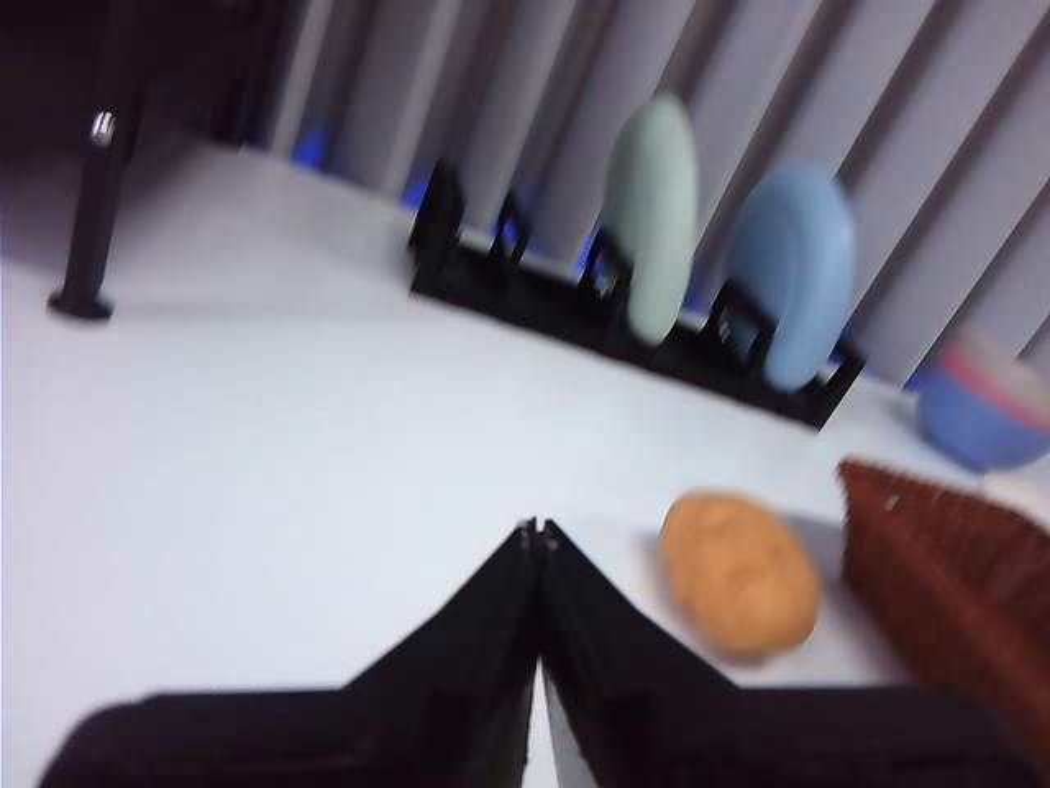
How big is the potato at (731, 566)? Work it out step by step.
Physical size ≈ 8.8 cm
Opposite edges: (677, 498), (795, 648)
Apparent size = √((795 - 677)² + (648 - 498)²) = 191 px
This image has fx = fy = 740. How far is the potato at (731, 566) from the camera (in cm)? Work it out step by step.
Depth = focal length × physical size / apparent size = 740 × 8.8 / 191 = 34.1 cm
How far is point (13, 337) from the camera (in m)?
0.34
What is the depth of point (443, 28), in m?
0.69
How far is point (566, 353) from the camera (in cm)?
60.1
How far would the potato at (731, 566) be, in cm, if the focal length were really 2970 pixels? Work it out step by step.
Depth = focal length × physical size / apparent size = 2970 × 8.8 / 191 = 136.8 cm
